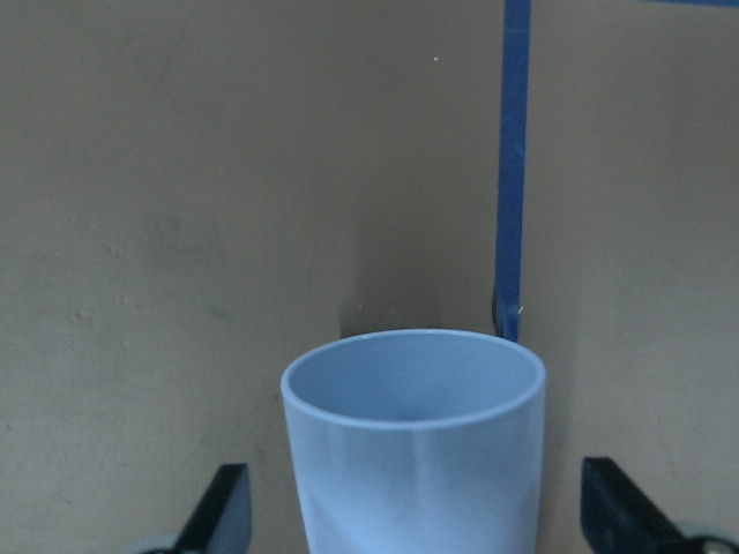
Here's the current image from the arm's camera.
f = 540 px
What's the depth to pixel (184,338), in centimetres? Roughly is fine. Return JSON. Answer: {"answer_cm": 19}
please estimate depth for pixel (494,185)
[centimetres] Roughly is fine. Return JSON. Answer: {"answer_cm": 20}
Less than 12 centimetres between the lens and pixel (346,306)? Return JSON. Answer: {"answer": false}
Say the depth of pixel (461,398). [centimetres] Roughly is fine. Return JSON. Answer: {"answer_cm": 20}
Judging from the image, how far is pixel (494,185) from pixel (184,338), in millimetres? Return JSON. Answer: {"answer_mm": 126}
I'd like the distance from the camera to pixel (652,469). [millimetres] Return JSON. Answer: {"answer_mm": 213}
